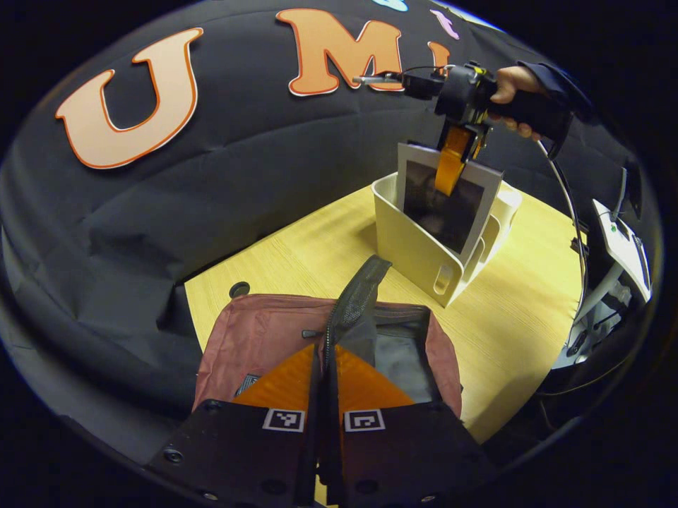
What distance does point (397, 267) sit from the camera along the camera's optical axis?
498 millimetres

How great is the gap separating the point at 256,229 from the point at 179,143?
332 mm

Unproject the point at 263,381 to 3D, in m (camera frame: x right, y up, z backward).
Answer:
(-0.035, -0.071, -0.089)

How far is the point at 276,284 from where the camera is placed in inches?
20.14

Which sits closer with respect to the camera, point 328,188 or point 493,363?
point 493,363

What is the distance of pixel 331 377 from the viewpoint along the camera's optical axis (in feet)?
0.32

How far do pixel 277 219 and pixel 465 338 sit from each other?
0.56 meters

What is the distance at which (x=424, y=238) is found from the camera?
368mm

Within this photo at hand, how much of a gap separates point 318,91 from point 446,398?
0.68 metres

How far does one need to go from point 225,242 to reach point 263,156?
0.892 ft

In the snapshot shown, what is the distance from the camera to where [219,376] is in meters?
0.25

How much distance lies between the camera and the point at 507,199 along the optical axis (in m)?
0.42

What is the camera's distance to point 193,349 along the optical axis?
39.8 centimetres

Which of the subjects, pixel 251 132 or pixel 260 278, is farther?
pixel 260 278

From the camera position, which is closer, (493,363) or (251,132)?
(493,363)

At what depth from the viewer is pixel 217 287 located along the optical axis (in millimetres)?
523

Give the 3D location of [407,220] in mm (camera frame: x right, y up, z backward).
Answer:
(121, 66, -379)

